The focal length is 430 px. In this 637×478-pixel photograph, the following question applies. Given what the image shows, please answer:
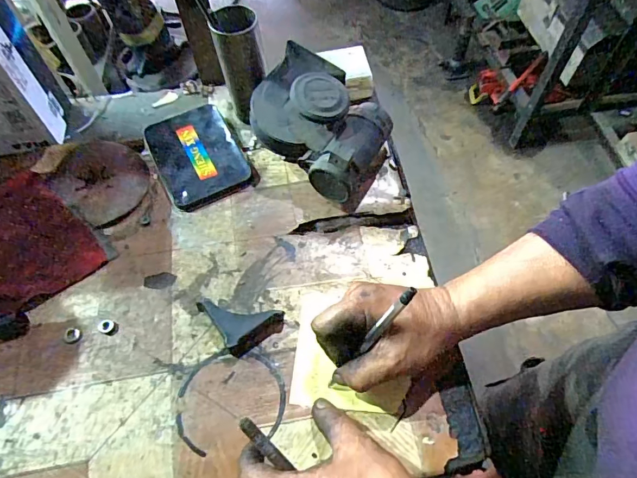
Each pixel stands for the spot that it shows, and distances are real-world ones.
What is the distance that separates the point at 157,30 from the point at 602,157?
5.985ft

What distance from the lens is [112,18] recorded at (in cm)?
168.5

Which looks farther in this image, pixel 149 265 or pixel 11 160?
pixel 11 160

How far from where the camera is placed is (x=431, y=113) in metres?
1.774

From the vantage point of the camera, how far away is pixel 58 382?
38.6 centimetres

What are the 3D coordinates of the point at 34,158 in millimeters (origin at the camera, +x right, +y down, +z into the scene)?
(-328, -93, 515)

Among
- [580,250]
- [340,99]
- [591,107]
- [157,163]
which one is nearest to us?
[580,250]

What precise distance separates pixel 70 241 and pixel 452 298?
1.271 ft

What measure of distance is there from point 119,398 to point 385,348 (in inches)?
9.27

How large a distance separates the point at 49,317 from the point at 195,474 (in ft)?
0.677

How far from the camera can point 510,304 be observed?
337 millimetres

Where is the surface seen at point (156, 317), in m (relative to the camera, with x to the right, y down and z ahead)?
(-0.154, 0.075, 0.416)

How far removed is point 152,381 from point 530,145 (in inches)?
65.57

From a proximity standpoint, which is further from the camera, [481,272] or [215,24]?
[215,24]

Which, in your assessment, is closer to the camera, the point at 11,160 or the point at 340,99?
the point at 340,99

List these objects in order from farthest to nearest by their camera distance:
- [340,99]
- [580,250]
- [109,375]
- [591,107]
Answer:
[591,107]
[340,99]
[109,375]
[580,250]

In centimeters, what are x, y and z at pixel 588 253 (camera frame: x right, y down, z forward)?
(21.1, 1.1, 32.1)

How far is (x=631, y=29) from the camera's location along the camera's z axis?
4.102 feet

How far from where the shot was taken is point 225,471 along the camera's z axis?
1.142 ft

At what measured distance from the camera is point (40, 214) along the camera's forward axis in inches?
18.54

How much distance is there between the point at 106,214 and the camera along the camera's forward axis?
47.4 cm

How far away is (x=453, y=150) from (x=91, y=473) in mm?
1602

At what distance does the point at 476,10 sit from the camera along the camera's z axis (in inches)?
72.15
